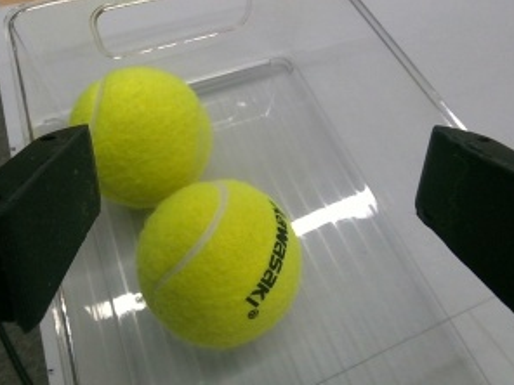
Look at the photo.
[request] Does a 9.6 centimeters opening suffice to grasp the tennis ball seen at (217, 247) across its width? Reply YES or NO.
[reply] YES
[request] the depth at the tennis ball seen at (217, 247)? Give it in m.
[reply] Roughly 0.133 meters
